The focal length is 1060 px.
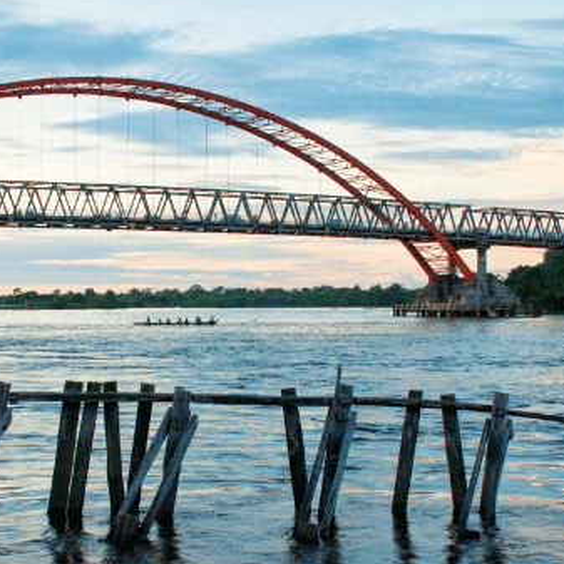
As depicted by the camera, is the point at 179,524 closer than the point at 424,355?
Yes

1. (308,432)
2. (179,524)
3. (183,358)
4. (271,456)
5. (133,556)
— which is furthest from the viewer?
(183,358)

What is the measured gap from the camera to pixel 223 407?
104 feet

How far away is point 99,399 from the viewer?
41.9 feet

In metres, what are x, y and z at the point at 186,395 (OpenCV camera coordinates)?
(-1.13, 1.36, 12.52)

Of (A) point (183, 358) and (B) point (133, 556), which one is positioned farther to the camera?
(A) point (183, 358)

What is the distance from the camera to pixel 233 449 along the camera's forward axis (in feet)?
72.2

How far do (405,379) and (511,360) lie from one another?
16056 mm

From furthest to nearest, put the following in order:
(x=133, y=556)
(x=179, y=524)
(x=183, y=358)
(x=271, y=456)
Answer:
(x=183, y=358) > (x=271, y=456) > (x=179, y=524) > (x=133, y=556)

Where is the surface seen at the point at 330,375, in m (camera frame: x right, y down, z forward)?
(1.96, 3.84, 43.34)

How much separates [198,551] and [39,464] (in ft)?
26.3

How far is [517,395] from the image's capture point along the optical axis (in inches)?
1392

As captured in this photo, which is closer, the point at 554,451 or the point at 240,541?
the point at 240,541

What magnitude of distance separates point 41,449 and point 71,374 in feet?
74.0

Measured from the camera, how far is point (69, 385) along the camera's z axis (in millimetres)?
13074

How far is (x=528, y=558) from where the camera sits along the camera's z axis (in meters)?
12.0

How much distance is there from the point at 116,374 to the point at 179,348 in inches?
1095

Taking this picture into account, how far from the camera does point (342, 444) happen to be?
41.9 feet

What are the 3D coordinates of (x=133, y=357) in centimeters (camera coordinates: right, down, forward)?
(-850, 432, 5998)

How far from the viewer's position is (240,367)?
49722 mm

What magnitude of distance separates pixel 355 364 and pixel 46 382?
57.8ft

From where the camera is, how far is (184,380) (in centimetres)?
4028

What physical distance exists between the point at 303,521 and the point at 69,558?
3.01 meters
